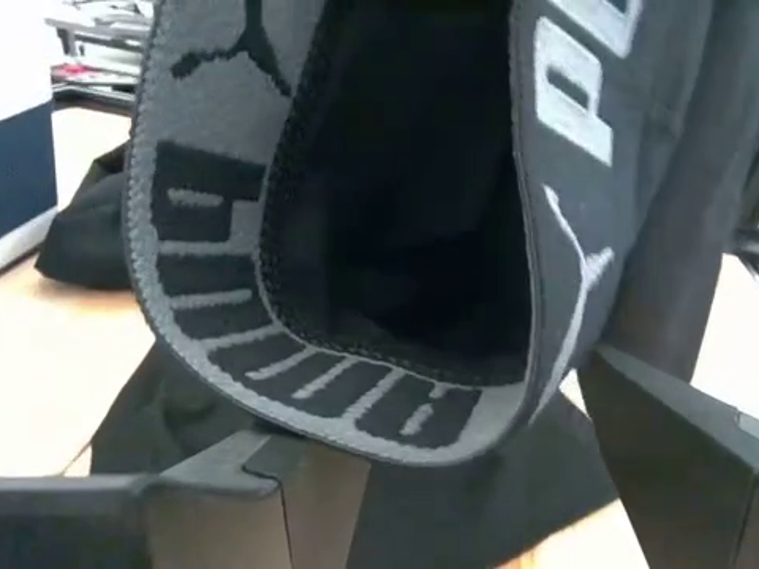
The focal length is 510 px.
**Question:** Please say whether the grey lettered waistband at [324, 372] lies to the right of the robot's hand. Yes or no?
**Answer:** No.

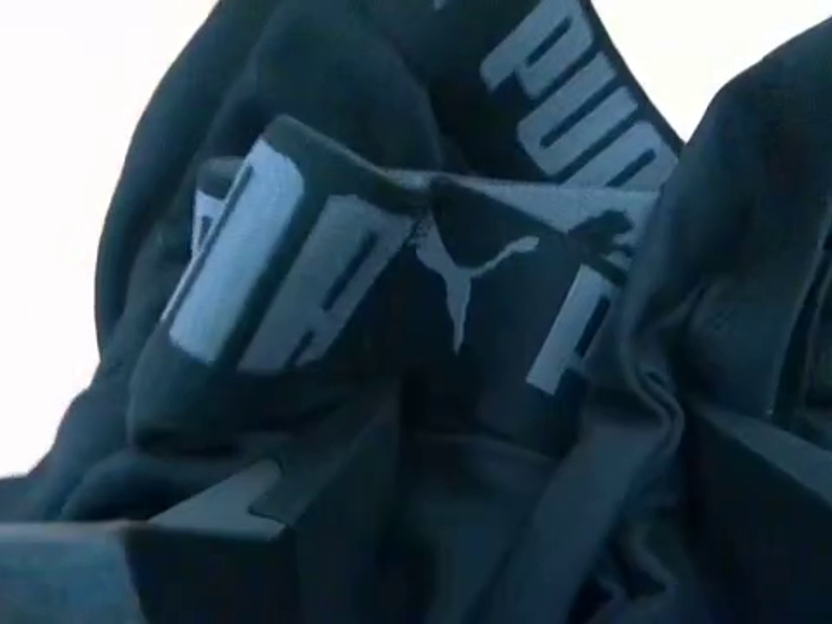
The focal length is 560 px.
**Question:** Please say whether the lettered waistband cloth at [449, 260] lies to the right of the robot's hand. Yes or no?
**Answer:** No.

